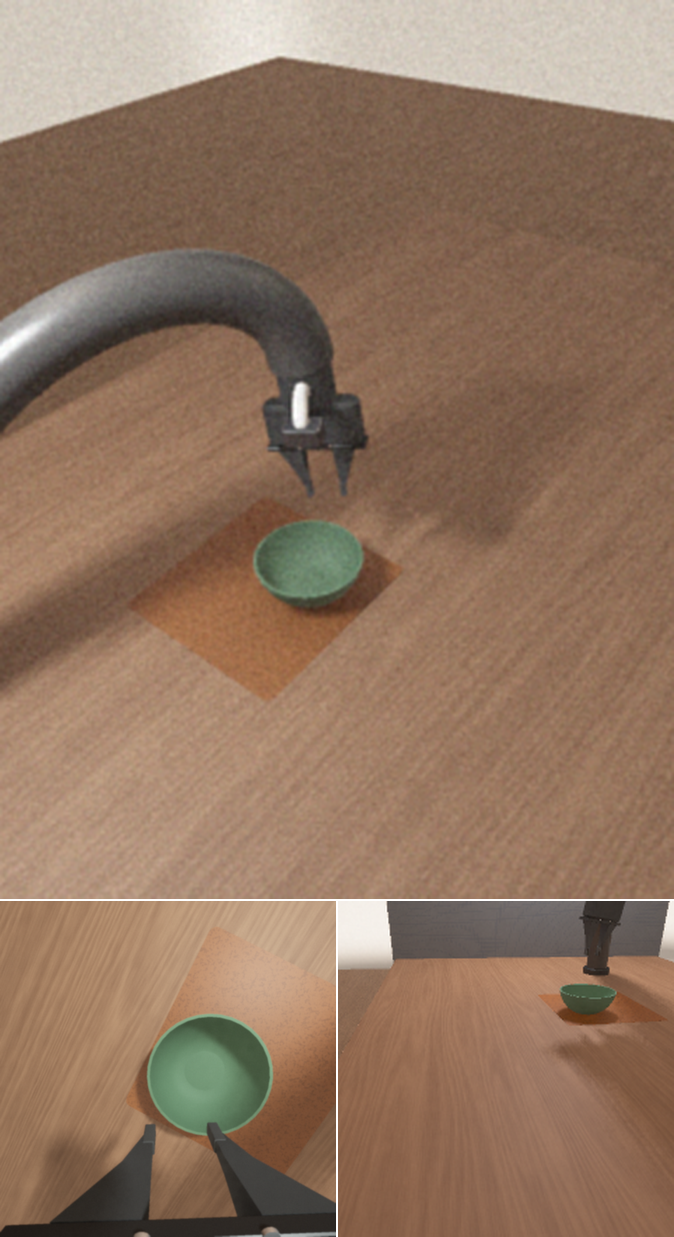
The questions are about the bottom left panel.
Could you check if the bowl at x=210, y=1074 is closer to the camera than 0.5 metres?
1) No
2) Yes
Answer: 2)
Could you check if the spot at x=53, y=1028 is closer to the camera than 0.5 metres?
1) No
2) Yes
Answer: 2)
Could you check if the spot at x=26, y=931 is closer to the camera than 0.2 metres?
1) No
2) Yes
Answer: 1)
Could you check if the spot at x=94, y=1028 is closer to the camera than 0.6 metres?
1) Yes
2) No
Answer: 1)
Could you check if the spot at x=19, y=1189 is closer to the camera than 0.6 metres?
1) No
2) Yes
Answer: 2)
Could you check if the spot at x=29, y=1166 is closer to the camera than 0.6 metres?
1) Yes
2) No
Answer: 1)
